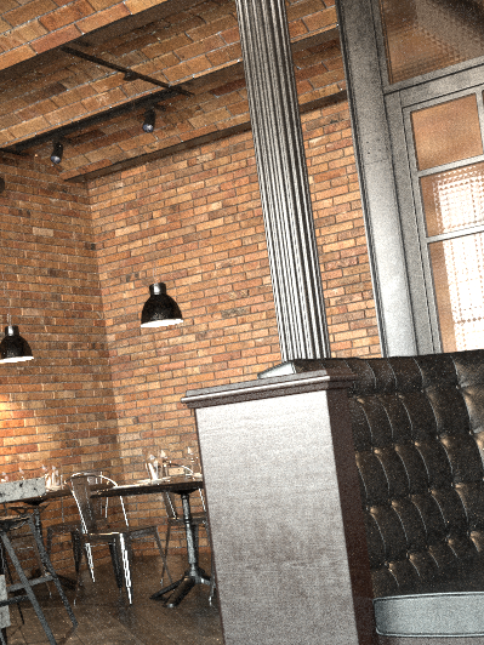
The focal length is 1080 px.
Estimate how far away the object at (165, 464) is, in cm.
683.7
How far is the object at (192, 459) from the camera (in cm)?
702.7
